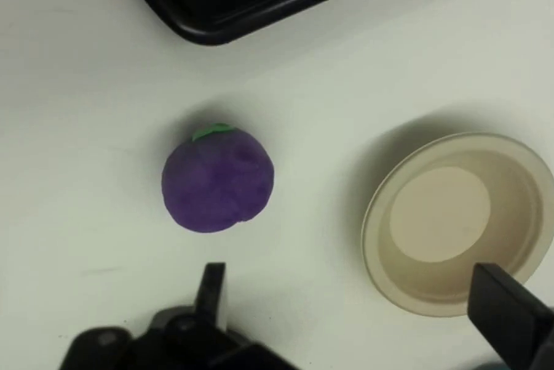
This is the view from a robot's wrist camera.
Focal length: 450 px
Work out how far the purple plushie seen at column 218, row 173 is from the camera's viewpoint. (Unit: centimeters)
29.2 cm
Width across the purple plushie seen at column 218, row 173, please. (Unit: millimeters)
77 mm
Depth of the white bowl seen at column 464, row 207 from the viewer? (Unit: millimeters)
386 mm
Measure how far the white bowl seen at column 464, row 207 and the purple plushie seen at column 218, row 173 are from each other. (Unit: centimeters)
22.3 cm
